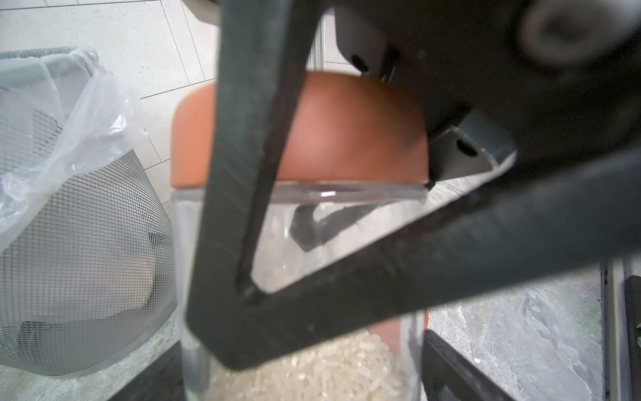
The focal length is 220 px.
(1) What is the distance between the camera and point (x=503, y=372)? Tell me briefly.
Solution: Maybe 24.5 centimetres.
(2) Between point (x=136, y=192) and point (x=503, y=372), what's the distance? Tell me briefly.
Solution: Somewhere around 44.7 centimetres.
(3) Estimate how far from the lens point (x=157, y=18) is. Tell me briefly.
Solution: It's roughly 42.1 centimetres from the lens.
